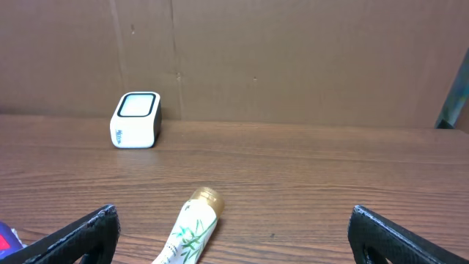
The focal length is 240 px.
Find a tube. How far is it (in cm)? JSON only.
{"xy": [188, 229], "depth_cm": 25.8}
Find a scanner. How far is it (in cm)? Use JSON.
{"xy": [137, 119], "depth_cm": 49.5}
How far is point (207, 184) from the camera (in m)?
0.407
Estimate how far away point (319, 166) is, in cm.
46.2
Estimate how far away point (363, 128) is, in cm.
62.0
